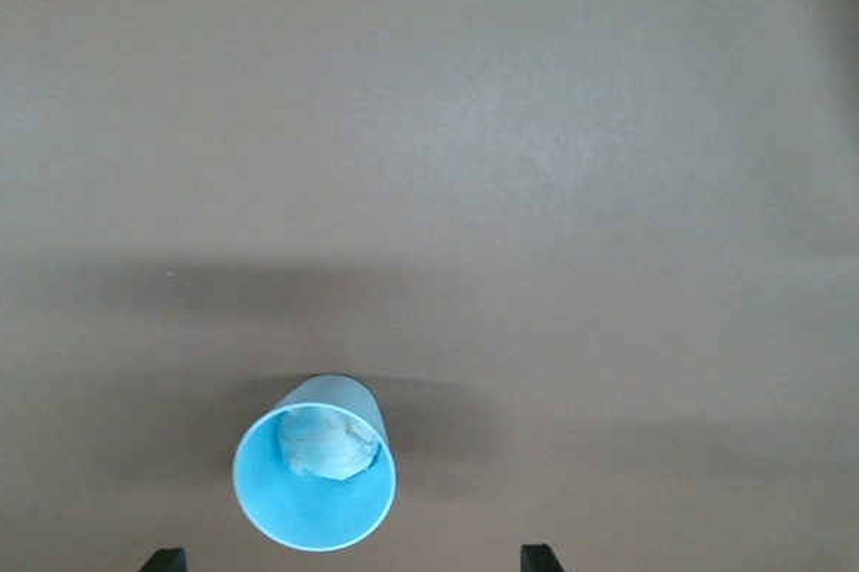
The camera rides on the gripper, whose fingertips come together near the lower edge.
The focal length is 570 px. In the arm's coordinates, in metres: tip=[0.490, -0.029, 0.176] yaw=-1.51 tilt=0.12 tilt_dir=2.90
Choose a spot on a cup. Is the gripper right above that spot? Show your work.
Cup: at (310, 512)
Where the gripper would land: (382, 381)
Offset right in the picture: about -0.038 m
Offset up in the picture: about -0.059 m
Picture right, in the arm's axes = (cos(yaw), sin(yaw)) = (cos(-1.51), sin(-1.51)) = (0.061, -0.998)
Picture up, in the arm's axes = (-sin(yaw), cos(yaw)) = (0.998, 0.061)
Move = offset right * picture right + offset up * picture up = -0.038 * (0.061, -0.998) + (-0.059) * (0.998, 0.061) = (-0.061, 0.034) m
Target = tip + move = (0.490, -0.029) + (-0.061, 0.034) = (0.429, 0.005) m
Length of the move = sqrt((-0.061)^2 + 0.034^2) = 0.070 m
Lined up (within 0.02 m)? 0.070 >= 0.02, so no
